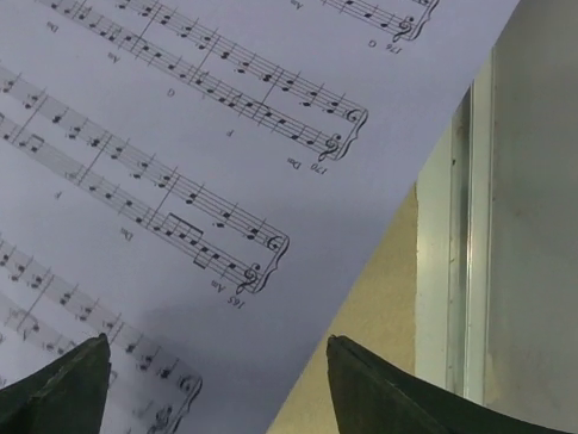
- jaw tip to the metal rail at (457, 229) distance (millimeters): 148
